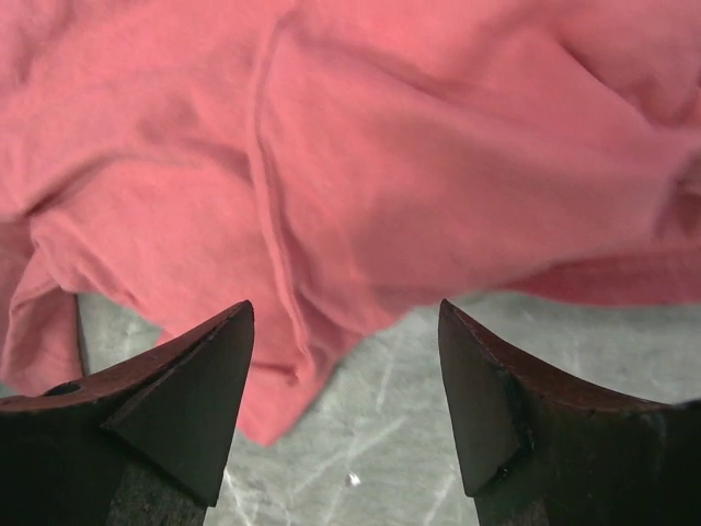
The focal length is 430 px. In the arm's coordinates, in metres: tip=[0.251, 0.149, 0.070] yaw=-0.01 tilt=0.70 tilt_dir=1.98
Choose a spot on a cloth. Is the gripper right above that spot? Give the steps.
Cloth: at (340, 164)
Where the gripper would land: (368, 290)
Error right in the image ≈ -0.009 m
Error up in the image ≈ 0.050 m
Image right, in the arm's axes = (cos(yaw), sin(yaw)) = (cos(-0.01), sin(-0.01)) = (1.000, -0.010)
Image up, in the arm's axes = (-sin(yaw), cos(yaw)) = (0.010, 1.000)
Move = error right × image right + error up × image up = -0.009 × (1.000, -0.010) + 0.050 × (0.010, 1.000) = (-0.008, 0.050) m
Target = tip + move = (0.251, 0.149) + (-0.008, 0.050) = (0.243, 0.199) m
Distance to move = √((-0.008)² + 0.050²) = 0.051 m
Lined up (within 0.02 m)? 0.051 ≥ 0.02, so no
